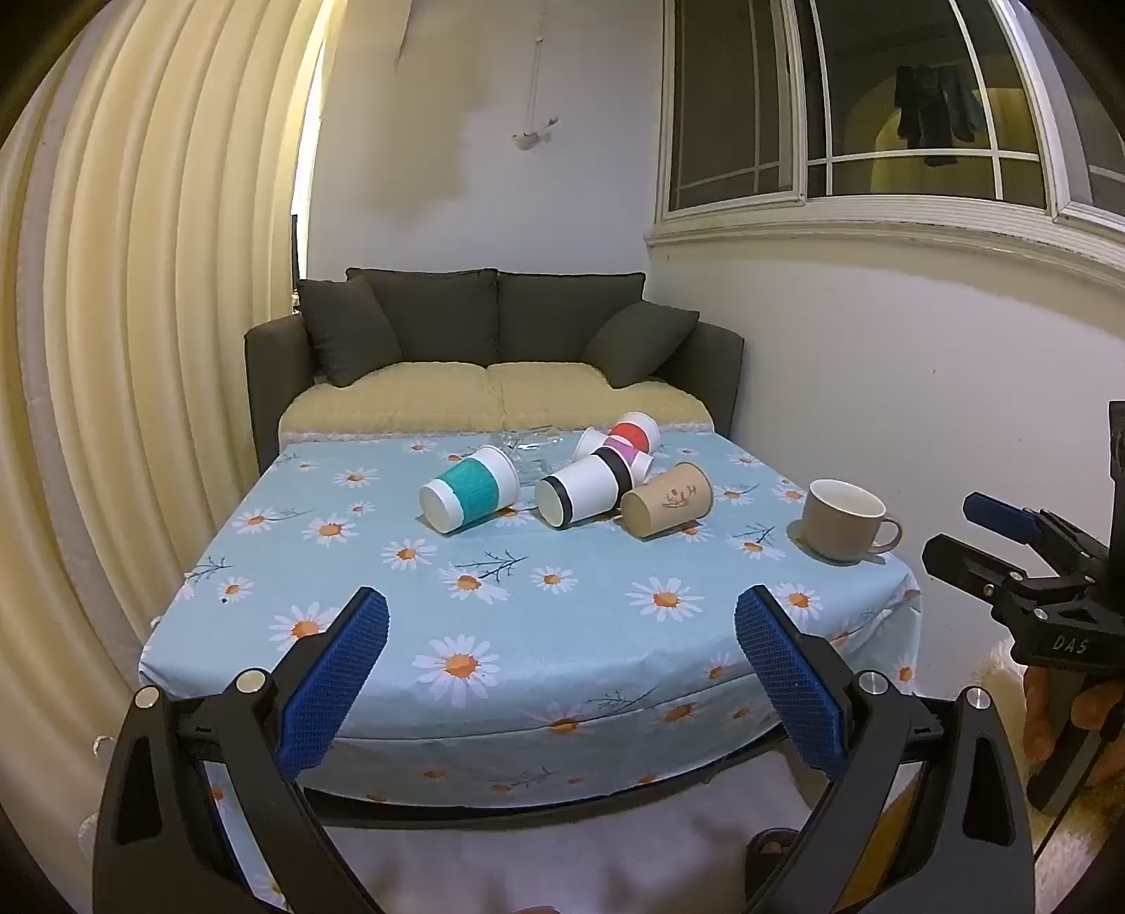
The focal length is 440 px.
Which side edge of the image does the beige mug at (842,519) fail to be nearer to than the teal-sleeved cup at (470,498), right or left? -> Left.
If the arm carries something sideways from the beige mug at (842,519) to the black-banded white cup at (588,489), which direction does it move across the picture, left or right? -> Left.
